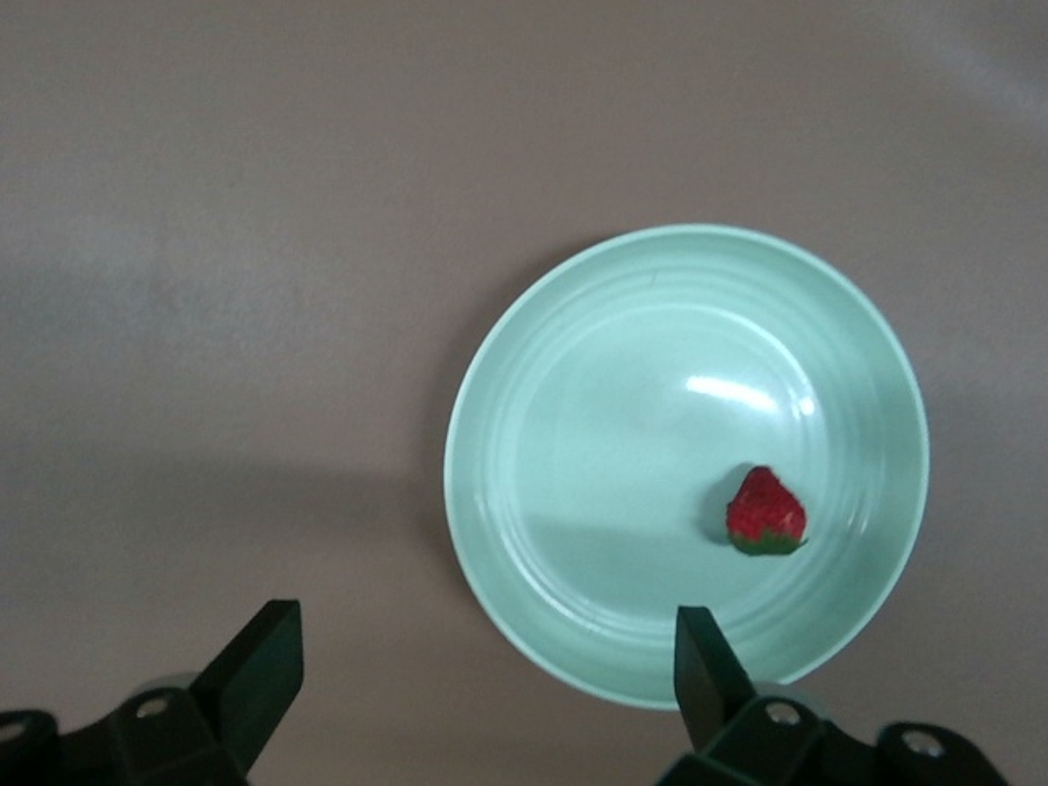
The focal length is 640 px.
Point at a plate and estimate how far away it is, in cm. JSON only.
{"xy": [623, 411], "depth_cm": 27.2}
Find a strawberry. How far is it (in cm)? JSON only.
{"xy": [765, 513], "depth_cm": 25.2}
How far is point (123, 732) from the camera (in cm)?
9.7
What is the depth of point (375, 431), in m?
0.273
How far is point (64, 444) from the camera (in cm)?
26.7
